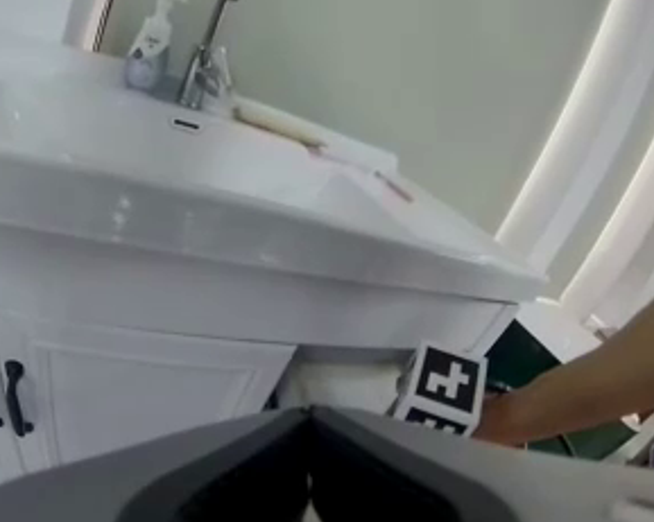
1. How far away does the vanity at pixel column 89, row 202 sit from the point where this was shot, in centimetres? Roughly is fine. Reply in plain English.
That's 18 centimeters.
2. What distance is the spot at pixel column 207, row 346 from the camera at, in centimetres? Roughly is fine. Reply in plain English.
Somewhere near 31 centimeters.
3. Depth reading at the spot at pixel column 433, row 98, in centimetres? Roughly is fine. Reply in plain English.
94 centimeters or so.
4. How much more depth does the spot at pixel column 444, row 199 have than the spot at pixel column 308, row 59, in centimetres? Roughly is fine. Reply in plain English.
Something like 43 centimeters.
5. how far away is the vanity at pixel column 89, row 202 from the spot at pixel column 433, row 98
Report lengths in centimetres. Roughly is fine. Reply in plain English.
roughly 100 centimeters
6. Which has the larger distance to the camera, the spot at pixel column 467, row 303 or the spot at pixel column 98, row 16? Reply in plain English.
The spot at pixel column 98, row 16, I'd say.
